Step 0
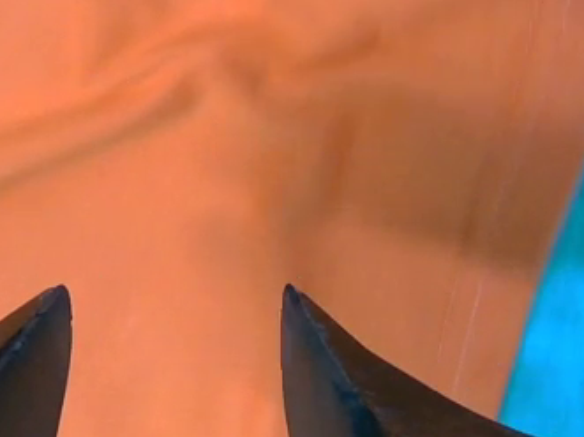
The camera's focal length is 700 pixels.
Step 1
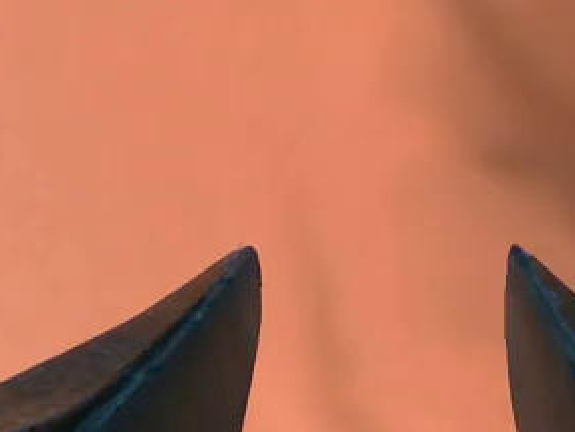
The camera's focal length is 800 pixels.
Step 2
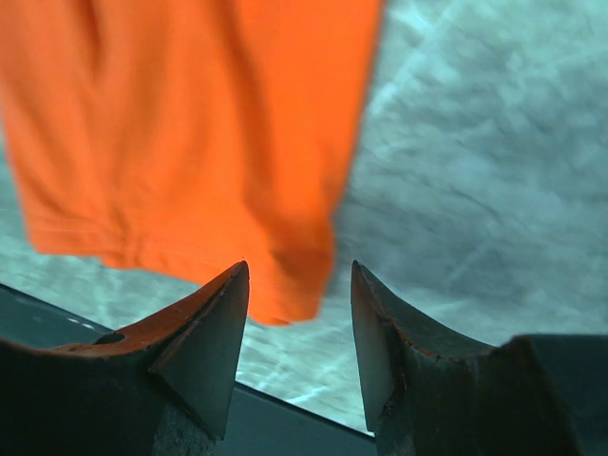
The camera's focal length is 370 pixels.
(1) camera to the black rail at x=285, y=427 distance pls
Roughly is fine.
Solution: 245 mm.
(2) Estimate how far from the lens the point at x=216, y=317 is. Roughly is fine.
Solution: 101 mm.
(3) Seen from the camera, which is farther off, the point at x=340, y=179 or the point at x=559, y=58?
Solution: The point at x=340, y=179.
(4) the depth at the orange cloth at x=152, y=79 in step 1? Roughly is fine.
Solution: 213 mm.
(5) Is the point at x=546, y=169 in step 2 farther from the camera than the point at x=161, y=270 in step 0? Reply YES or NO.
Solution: NO.
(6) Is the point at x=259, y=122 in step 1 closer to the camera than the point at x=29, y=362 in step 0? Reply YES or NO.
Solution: NO.
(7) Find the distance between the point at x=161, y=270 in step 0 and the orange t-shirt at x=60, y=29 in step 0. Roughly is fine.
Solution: 72 mm.
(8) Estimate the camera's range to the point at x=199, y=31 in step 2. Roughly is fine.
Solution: 151 mm.
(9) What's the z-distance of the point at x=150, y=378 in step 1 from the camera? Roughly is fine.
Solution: 93 mm.
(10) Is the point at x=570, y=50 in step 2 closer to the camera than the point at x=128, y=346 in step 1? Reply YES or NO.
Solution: NO.
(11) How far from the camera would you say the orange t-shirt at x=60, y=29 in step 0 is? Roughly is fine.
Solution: 172 mm.
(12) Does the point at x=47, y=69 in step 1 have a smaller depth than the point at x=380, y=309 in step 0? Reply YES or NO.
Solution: NO.
